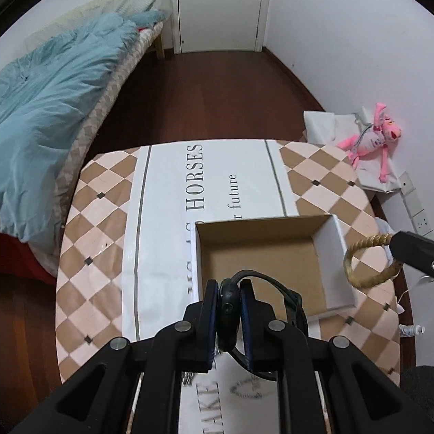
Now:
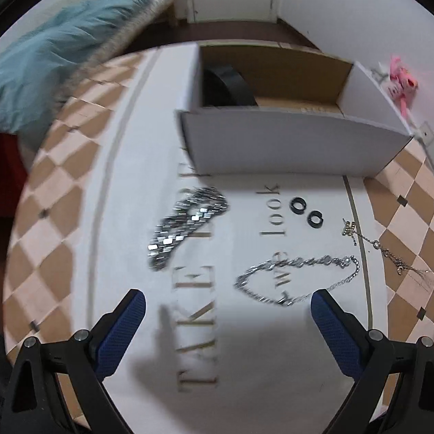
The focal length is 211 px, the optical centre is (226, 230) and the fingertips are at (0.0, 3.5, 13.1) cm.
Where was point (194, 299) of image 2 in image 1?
[209, 398]
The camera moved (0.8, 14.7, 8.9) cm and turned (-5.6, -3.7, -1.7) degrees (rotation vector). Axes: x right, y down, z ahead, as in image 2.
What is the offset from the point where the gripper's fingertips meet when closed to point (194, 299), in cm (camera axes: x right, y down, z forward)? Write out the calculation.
In image 1: (209, 398)
Lens distortion: too large to triangulate
Depth by eye ≈ 14.0 cm
Right of the camera ≈ -2.2 cm
Down from the camera ≈ 4.8 cm
From the fingertips = (right, down, depth) − fingertips = (-2.2, 4.8, 14.0) − (0.0, 3.5, 13.1) = (-2.2, 1.3, 0.9) cm
Between the fingers? maybe
